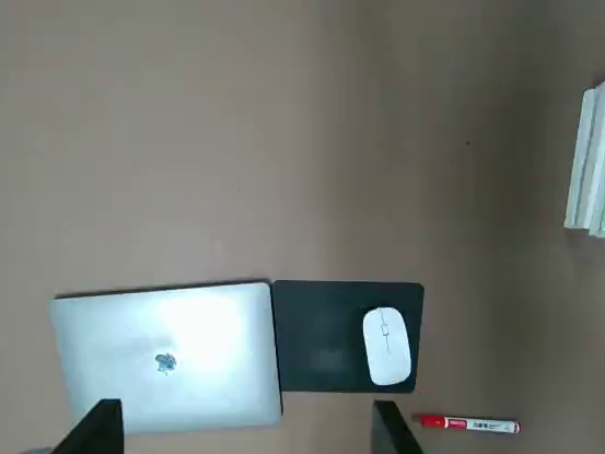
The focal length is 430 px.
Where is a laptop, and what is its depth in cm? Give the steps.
Position in the image: (187, 354)
Edges: (64, 369), (275, 352)
Size in the image = sqrt((275 - 64)^2 + (369 - 352)^2) = 212 px
Actual size ≈ 30.5 cm
Distance from the camera = focal length * actual size / size in the image = 430 * 30.5 / 212 = 61.9 cm
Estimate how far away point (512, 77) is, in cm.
52.7
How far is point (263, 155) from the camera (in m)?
0.549
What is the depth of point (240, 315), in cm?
58.3
